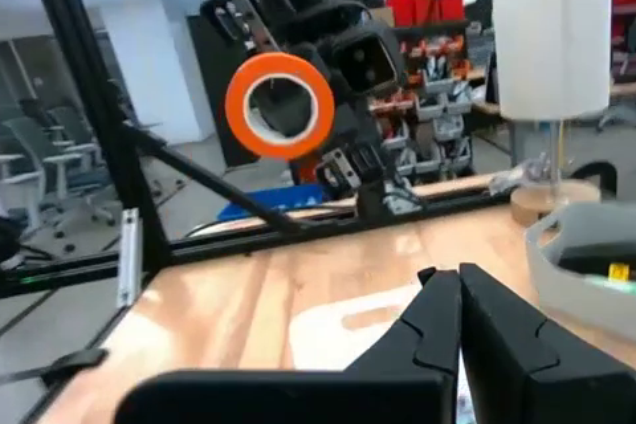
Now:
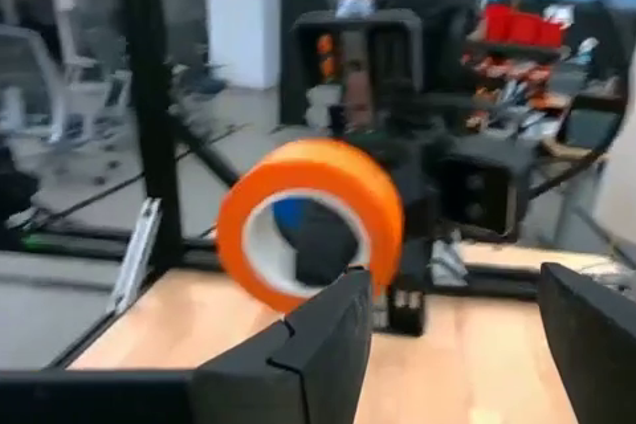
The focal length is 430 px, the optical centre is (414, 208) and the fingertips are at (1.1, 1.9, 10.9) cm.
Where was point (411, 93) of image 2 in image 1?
[291, 15]
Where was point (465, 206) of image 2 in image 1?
[364, 75]
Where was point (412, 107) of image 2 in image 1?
[298, 28]
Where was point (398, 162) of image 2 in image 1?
[308, 56]
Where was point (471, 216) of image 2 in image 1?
[369, 80]
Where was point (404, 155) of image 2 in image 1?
[309, 52]
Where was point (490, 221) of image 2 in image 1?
[382, 76]
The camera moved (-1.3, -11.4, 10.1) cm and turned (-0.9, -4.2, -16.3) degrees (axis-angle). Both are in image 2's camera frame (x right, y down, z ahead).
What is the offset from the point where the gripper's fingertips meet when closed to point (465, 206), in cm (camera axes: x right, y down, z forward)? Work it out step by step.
Match in image 1: (364, 75)
Lens distortion: small
With the camera's turn undone = (364, 75) rotated by (0.9, 4.2, 16.3) degrees = (435, 64)
Parallax in y = 64 - 206 = -142 px
Pixels from centre = 64 - 208 = -144 px
Depth = (focal length · move down - pixels from centre · move ahead) / parallax = (430 · (-11.4) - (-144) · 10.1) / (-142) = (-4902 - (-1454.4)) / (-142) = -3447.6 / (-142) = 24.3 cm
Right of the camera = (x - centre x) · depth / focal length = (465 - 414) · 24.3 / 430 = 2.9 cm
Down from the camera = (y - centre y) · depth / focal length = (206 - 208) · 24.3 / 430 = -0.1 cm
Offset = (right, down, depth) - fingertips = (2.9, -0.1, 24.3) - (1.1, 1.9, 10.9) = (1.8, -2.0, 13.4) cm
Is that point where the fingertips would close? no
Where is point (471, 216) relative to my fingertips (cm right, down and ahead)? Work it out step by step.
Match in image 1: (369, 80)
Lens distortion: small
With the camera's turn undone = (369, 80) rotated by (0.9, 4.2, 16.3) degrees = (439, 70)
Parallax in y = 70 - 216 = -146 px
Pixels from centre = 70 - 208 = -138 px
Depth = (focal length · move down - pixels from centre · move ahead) / parallax = (430 · (-11.4) - (-138) · 10.1) / (-146) = (-4902 - (-1393.8)) / (-146) = -3508.2 / (-146) = 24.0 cm
Right of the camera = (x - centre x) · depth / focal length = (471 - 414) · 24.0 / 430 = 3.2 cm
Down from the camera = (y - centre y) · depth / focal length = (216 - 208) · 24.0 / 430 = 0.4 cm
Offset = (right, down, depth) - fingertips = (3.2, 0.4, 24.0) - (1.1, 1.9, 10.9) = (2.1, -1.5, 13.1) cm
Is that point where the fingertips would close? no
